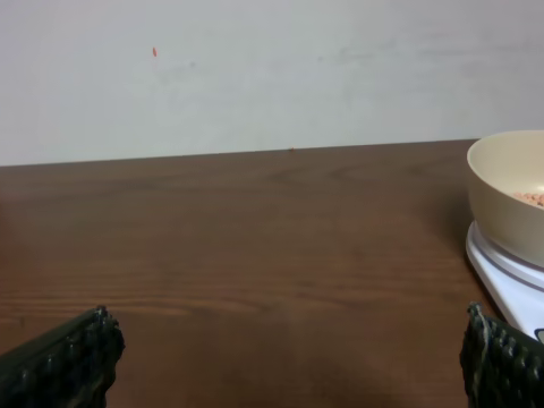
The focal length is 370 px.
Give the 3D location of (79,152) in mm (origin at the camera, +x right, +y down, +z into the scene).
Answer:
(-324, -87, 642)

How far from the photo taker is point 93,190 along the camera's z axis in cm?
54.6

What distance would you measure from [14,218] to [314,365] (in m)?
0.446

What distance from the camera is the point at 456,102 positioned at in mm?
565

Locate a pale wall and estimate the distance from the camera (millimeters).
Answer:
(270, 68), 554 millimeters

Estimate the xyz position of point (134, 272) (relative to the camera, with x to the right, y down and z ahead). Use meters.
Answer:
(-0.138, 0.069, 0.378)

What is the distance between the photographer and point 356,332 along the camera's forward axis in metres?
0.285

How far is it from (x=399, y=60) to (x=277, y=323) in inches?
17.02

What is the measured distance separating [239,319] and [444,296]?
0.176m

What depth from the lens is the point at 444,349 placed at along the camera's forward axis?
26.3 centimetres

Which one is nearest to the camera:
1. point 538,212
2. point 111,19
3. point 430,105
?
point 538,212

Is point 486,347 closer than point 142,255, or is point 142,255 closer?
point 486,347

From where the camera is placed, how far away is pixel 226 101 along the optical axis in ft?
1.915

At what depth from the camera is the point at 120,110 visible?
600 mm

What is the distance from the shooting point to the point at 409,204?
1.425 feet

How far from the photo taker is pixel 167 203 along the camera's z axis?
0.495m

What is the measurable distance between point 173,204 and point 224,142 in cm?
17.3

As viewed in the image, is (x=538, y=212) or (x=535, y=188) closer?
(x=538, y=212)
